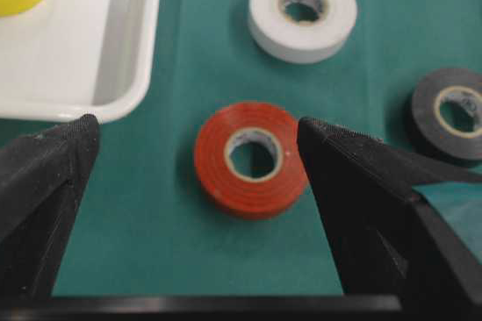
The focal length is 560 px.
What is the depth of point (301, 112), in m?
0.39
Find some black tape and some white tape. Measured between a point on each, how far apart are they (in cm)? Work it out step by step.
Black tape: pixel (435, 139), depth ≈ 35.7 cm
White tape: pixel (307, 38), depth ≈ 38.9 cm
Difference in the image plane ≈ 10.2 cm
Depth difference = 38.9 - 35.7 = 3.2 cm
Total distance = √(difference in the image plane² + depth difference²) = √(10.2² + 3.2²) = 10.7 cm
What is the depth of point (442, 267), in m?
0.09
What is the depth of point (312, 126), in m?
0.15
